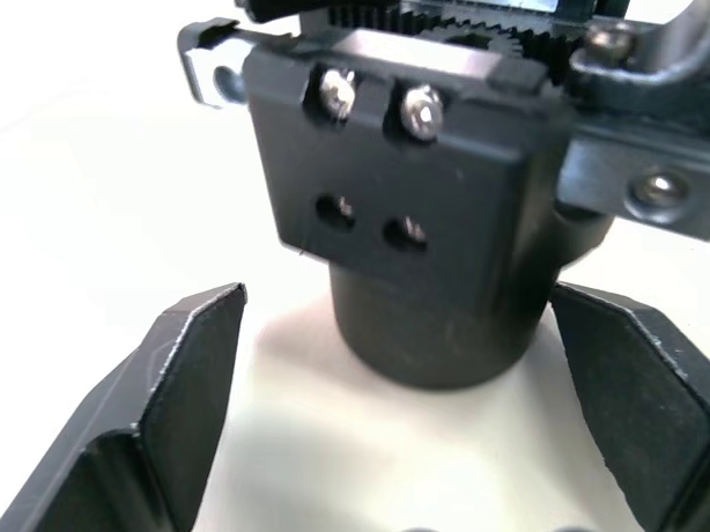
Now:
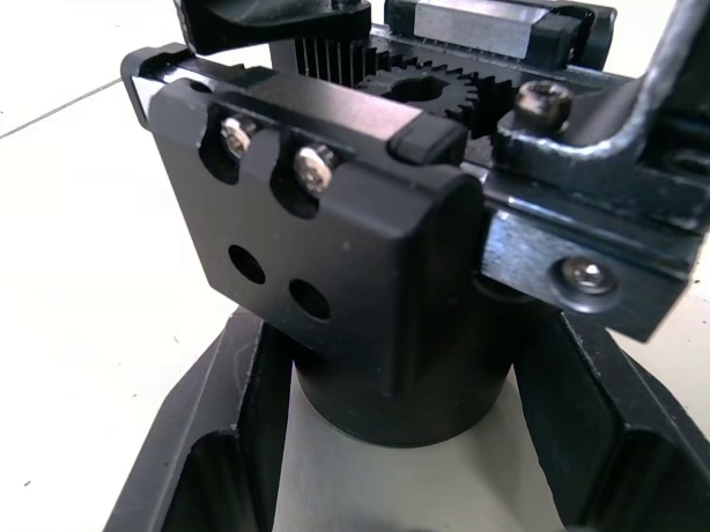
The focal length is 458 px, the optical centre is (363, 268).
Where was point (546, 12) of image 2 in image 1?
out of view
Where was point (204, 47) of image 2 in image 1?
[262, 16]
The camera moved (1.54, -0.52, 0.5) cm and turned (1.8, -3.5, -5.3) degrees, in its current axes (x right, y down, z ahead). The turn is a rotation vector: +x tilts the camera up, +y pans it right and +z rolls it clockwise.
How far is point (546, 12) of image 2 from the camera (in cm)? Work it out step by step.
Match in image 1: out of view, so can't triangulate
Estimated depth ≈ 6.4 cm
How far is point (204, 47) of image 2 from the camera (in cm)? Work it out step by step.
Match in image 1: (262, 16)
Lens distortion: small
Without the rotation = (262, 16) rotated by (-1.8, 3.5, 5.3) degrees = (315, 30)
Disparity in x = 315 − 204 = 111 px
Pixels from centre = 315 − 363 = -48 px
Depth = (focal length × move right − pixels from centre × move ahead) / disparity = (458 × 1.54 − (-48) × 0.5) / 111 = (705.32 − (-24)) / 111 = 729.32 / 111 = 6.6 cm
